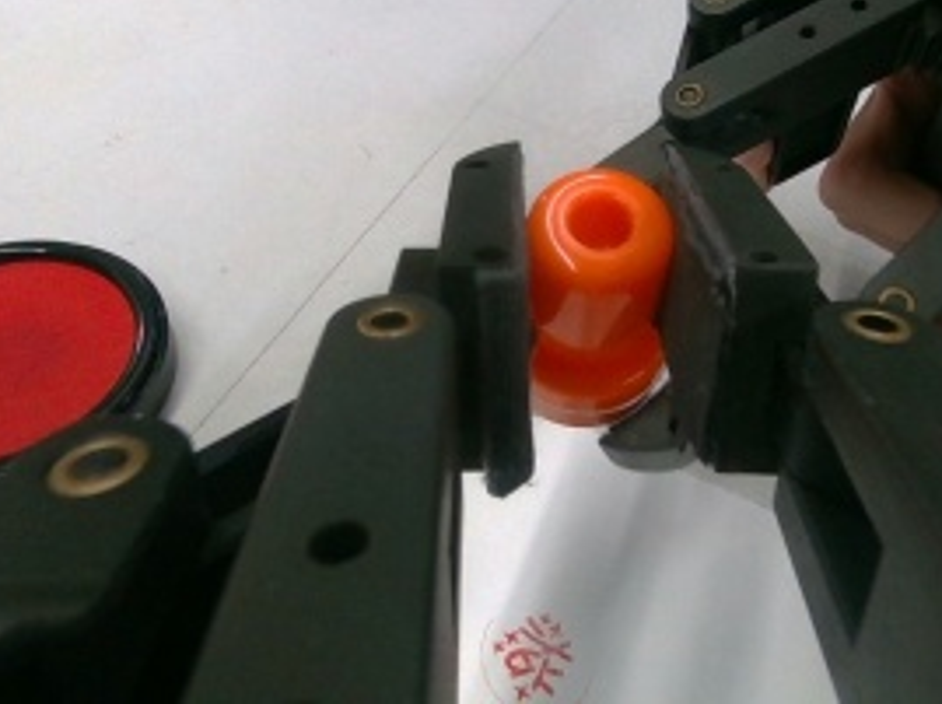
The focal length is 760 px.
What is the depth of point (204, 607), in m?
0.06
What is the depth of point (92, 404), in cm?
16.7
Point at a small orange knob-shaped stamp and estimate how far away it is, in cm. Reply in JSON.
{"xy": [597, 218], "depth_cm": 10.2}
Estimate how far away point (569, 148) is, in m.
0.27
